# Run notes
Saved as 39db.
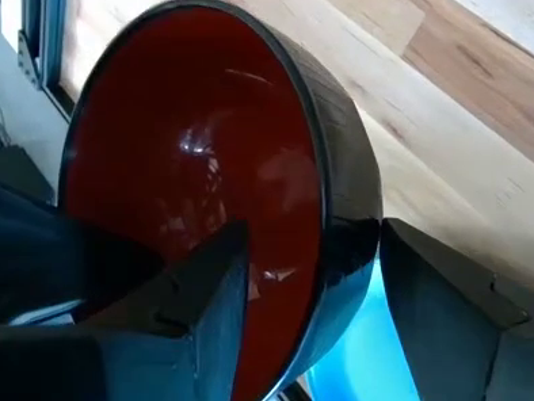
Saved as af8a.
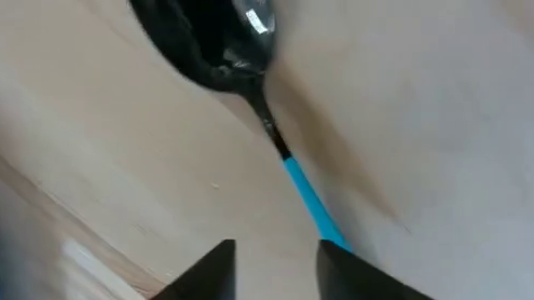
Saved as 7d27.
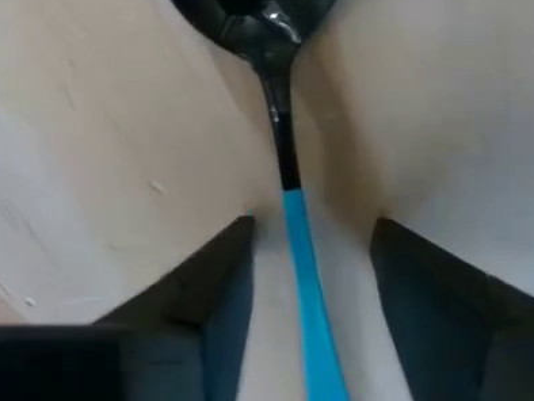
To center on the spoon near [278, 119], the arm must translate left.
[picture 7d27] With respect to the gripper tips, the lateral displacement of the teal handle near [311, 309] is 0.4 centimetres to the left.
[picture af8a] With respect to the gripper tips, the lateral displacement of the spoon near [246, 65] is 1.2 centimetres to the left.
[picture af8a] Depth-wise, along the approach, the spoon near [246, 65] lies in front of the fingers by 3.1 centimetres.
